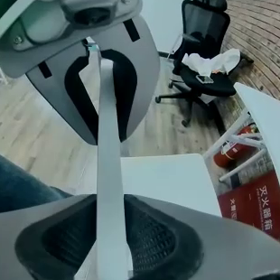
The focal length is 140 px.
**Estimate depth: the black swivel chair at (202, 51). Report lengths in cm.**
Looks like 114.9 cm.

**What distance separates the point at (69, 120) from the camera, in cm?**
Around 10.8 cm.

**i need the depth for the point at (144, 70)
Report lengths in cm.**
About 10.0 cm from the camera.

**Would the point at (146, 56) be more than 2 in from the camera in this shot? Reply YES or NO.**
YES.

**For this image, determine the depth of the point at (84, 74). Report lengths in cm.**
Roughly 152.6 cm.

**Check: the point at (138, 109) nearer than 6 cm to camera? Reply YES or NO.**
NO.

